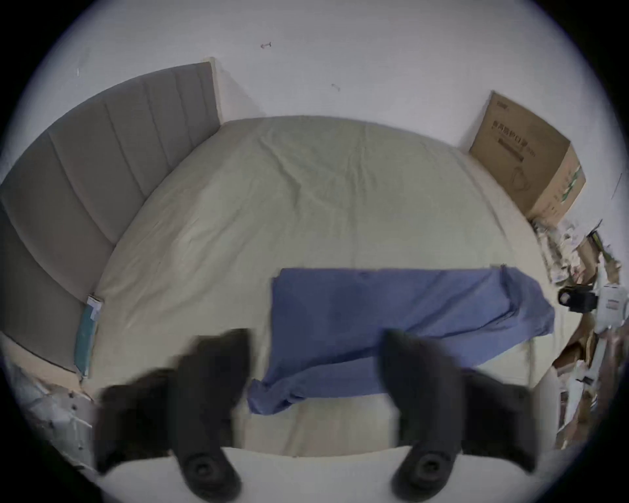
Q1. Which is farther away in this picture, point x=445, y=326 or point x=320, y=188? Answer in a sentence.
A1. The more distant is point x=320, y=188.

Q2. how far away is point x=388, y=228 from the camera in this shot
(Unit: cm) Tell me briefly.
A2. 32.7 centimeters, roughly.

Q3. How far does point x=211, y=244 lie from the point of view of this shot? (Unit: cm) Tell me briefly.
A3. 28.5 centimeters, roughly.

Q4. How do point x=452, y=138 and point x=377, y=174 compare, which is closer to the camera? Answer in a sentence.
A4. It looks like point x=377, y=174 is nearer.

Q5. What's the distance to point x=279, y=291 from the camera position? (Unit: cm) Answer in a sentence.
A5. Its depth is about 24.6 centimeters.

